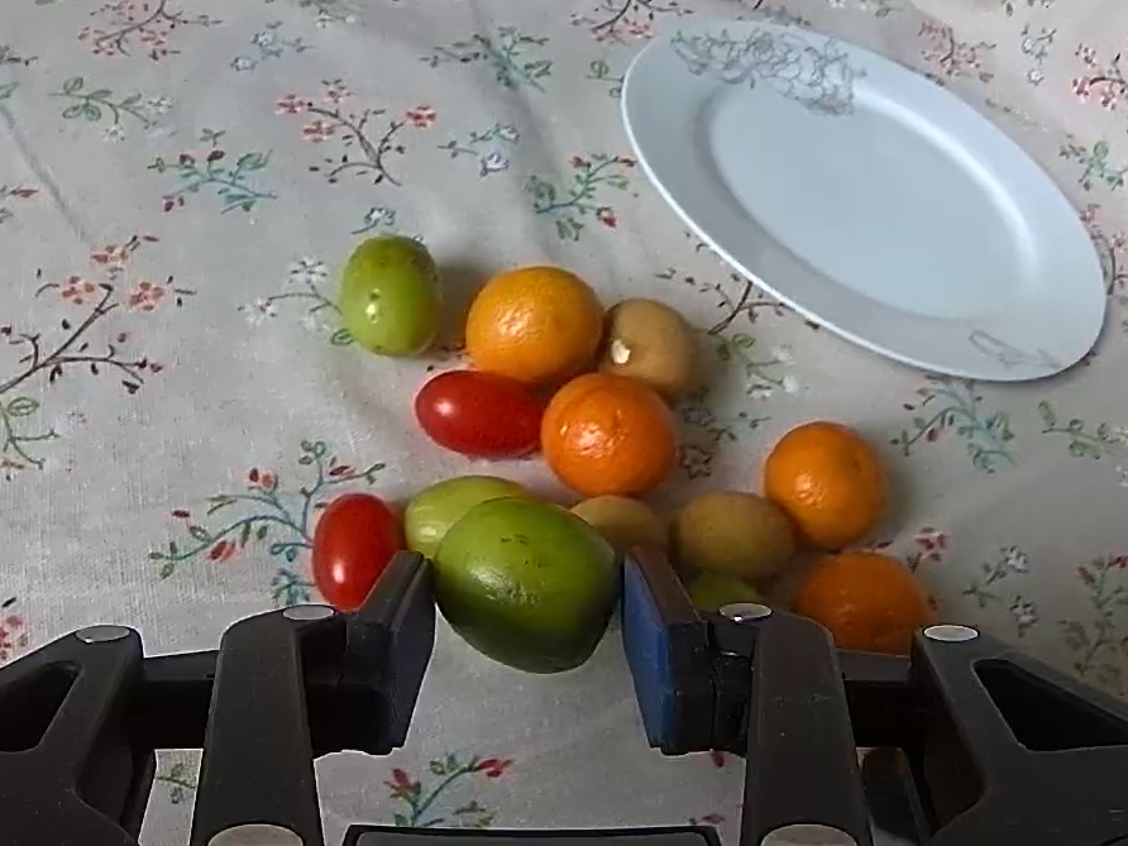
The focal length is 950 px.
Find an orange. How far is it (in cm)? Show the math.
Location: (606, 428)
Edges: (541, 435), (675, 435)
Span in the image = 675 - 541 = 134 px
Real span ≈ 3.1 cm
Depth = focal length * real span / span in the image = 950 * 3.1 / 134 = 22.0 cm
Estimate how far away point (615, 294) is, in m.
0.281
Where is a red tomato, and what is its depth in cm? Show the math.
Location: (486, 416)
Edges: (415, 411), (540, 417)
Span in the image = sqrt((540 - 415)^2 + (417 - 411)^2) = 125 px
Real span ≈ 3.0 cm
Depth = focal length * real span / span in the image = 950 * 3.0 / 125 = 22.8 cm
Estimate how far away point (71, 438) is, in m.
0.207
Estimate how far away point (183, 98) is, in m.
0.303
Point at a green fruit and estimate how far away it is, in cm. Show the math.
Location: (521, 576)
Edges: (490, 656), (558, 507)
Span in the image = sqrt((558 - 490)^2 + (656 - 507)^2) = 164 px
Real span ≈ 2.7 cm
Depth = focal length * real span / span in the image = 950 * 2.7 / 164 = 15.6 cm
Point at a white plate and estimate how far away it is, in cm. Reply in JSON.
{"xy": [837, 176], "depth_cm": 34.5}
